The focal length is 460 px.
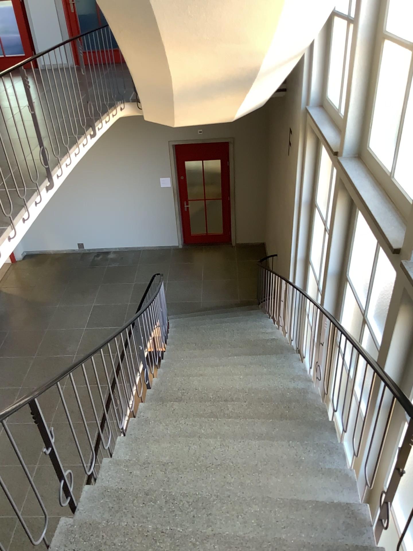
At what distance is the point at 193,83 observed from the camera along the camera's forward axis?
404 centimetres

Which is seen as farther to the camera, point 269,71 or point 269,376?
point 269,376

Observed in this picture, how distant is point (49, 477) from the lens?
219 cm

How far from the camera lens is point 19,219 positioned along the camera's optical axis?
3.50 meters

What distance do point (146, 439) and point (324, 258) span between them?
2.68m

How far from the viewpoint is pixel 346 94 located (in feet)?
12.3

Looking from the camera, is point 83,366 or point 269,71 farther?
point 269,71

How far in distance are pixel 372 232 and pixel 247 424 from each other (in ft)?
5.68

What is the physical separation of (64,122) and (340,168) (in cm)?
254

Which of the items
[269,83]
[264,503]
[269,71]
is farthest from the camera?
[269,83]

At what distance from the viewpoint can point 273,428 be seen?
11.4ft

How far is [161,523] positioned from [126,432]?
1.22m

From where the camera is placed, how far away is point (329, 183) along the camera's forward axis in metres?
4.59

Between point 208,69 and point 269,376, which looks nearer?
point 208,69

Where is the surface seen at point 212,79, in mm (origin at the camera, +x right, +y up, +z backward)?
(64, 1647, -3951)

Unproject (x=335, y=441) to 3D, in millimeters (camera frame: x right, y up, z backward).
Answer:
(940, -1240, -3291)

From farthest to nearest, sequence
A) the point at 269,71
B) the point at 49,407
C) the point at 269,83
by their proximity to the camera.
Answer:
the point at 269,83 > the point at 269,71 > the point at 49,407

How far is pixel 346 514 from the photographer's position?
243 cm

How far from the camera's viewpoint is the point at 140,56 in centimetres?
350

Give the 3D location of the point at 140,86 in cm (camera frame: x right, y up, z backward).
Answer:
(-62, 174, -432)

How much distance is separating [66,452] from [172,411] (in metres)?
1.48

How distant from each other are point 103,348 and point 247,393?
163 cm

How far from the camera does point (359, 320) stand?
13.5ft
